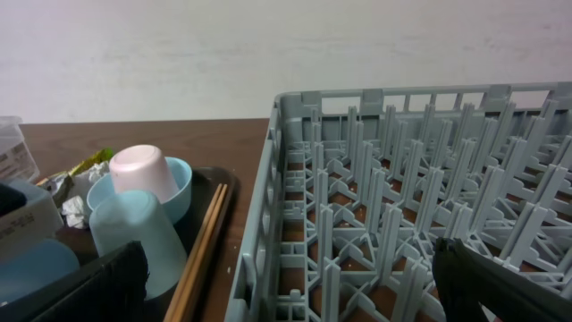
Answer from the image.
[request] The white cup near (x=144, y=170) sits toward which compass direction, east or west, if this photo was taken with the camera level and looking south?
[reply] east
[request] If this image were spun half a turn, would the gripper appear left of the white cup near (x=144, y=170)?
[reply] yes
